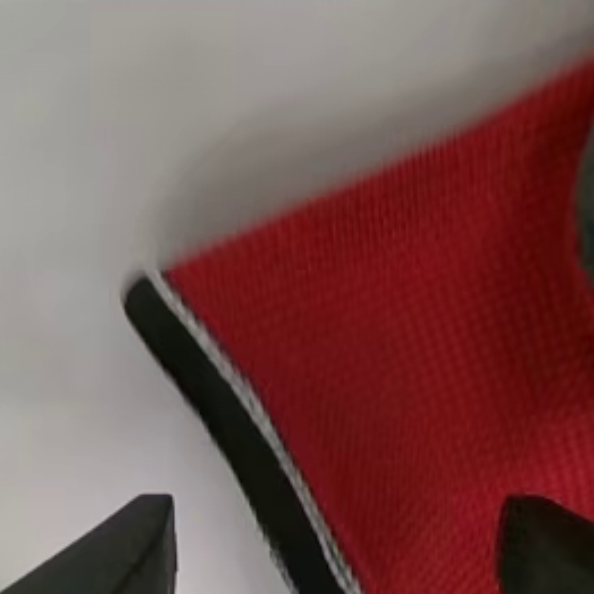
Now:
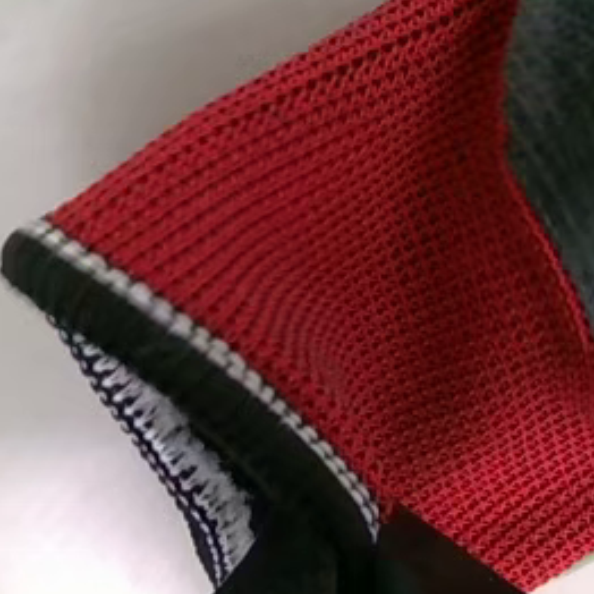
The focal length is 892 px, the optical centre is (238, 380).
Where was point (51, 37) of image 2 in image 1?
[168, 156]
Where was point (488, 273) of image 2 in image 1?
moved
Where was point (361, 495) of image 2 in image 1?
moved
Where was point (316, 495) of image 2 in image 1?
moved
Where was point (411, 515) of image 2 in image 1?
on the gripper
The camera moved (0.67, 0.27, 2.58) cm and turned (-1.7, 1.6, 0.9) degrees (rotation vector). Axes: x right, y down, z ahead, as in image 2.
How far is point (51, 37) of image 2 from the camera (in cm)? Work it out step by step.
Same point in image 1: (168, 156)
Lens distortion: small
Corrected for the turn = (168, 156) rotated by (1.7, -1.6, -0.9) degrees = (138, 128)
Shift in y = 128 - 37 = 91 px
Pixels from centre = 128 - 380 = -252 px
Depth = (focal length × move down - pixels from centre × move ahead) / shift = (892 × 0.27 - (-252) × 2.58) / 91 = (240.84 - (-650.16)) / 91 = 891 / 91 = 9.8 cm
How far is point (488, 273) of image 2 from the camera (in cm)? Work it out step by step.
Same point in image 1: it moved, so can't triangulate
Depth ≈ 11.2 cm
